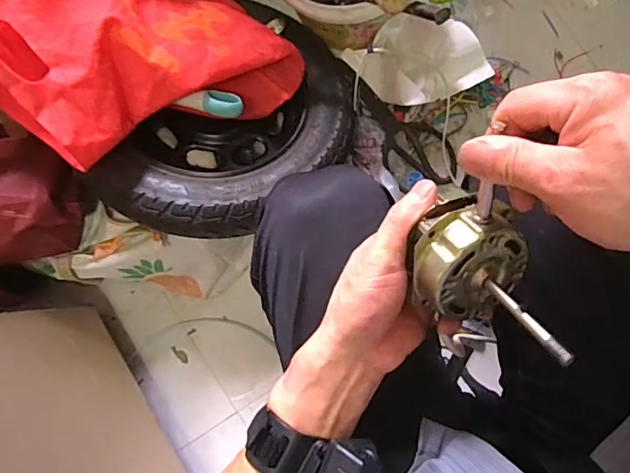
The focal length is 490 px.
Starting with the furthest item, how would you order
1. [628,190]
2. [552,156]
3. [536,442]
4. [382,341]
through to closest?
[536,442] > [382,341] > [552,156] > [628,190]

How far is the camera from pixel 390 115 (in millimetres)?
796

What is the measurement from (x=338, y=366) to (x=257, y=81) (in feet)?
1.592

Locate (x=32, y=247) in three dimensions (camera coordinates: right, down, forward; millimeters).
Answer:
(-380, 18, 732)

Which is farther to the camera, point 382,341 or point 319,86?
point 319,86

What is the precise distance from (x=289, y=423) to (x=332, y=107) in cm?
50.0

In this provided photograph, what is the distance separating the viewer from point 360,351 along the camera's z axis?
319mm

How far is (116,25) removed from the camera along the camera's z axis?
586 millimetres

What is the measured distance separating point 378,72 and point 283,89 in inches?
7.32

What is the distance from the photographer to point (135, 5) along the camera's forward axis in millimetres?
618

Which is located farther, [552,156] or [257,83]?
[257,83]

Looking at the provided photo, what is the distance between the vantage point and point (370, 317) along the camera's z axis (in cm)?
30.9

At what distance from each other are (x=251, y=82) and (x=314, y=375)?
484 millimetres

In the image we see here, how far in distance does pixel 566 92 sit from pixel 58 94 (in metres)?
0.533

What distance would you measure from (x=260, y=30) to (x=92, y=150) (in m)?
0.267

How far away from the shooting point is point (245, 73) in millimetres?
677

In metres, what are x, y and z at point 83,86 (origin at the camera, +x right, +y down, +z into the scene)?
(-0.243, -0.160, 0.581)

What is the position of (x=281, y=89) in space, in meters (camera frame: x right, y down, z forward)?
(-0.040, -0.203, 0.705)

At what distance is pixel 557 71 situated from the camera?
751 millimetres

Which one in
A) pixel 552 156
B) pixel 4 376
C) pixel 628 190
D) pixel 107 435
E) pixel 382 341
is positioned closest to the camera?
pixel 628 190

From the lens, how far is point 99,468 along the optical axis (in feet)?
2.356

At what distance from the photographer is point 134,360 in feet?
2.873

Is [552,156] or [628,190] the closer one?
[628,190]
